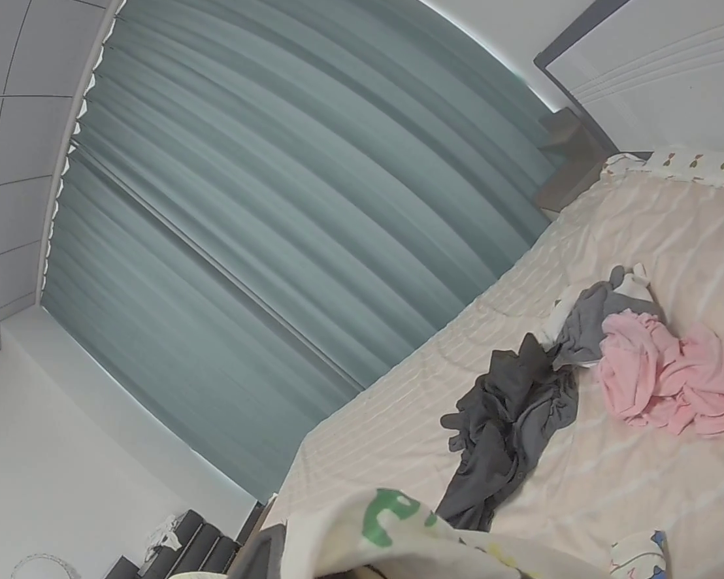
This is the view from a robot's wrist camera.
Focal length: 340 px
I'm checking: the point at (75, 201) further than 300 cm from the camera? (yes/no)
=> No
Camera-wise, the point at (254, 159) or the point at (217, 478), which is closer? Tell me briefly.
=> The point at (254, 159) sits closer.
the point at (572, 172) further from lens than the point at (487, 281)
(yes/no)
=> No
